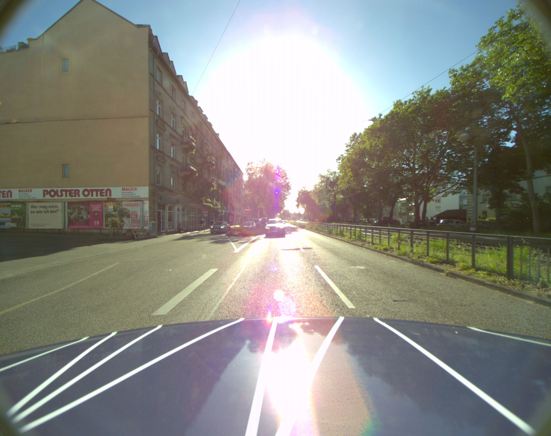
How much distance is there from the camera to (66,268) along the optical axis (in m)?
7.66

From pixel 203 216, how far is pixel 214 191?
6886mm

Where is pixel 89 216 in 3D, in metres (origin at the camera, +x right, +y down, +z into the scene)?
(-17.42, -0.30, 18.05)

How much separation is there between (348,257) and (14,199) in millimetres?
30984

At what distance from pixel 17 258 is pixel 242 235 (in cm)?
1366

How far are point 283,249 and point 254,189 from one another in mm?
43084

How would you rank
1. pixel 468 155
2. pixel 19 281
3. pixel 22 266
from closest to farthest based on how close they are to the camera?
pixel 19 281 → pixel 22 266 → pixel 468 155

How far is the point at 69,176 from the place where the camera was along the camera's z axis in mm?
18338

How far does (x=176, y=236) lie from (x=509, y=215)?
32.5 m

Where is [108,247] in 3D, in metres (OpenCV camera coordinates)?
(-10.79, 1.74, 12.43)

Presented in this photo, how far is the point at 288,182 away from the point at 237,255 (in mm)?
48976

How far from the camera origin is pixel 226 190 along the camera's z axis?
4470 cm

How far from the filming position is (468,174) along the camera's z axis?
26.7m

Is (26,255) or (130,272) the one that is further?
(26,255)

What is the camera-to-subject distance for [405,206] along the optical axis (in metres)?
62.0

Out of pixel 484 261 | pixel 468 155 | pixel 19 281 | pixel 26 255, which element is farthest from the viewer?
pixel 468 155

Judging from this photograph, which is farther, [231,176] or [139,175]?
[231,176]

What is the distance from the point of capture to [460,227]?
25.1 m

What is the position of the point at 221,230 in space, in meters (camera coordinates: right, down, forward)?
(-6.60, 1.24, 23.26)

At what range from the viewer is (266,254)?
934 centimetres

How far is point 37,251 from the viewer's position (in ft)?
34.2

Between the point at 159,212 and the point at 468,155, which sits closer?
the point at 159,212

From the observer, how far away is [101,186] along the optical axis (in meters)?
18.0
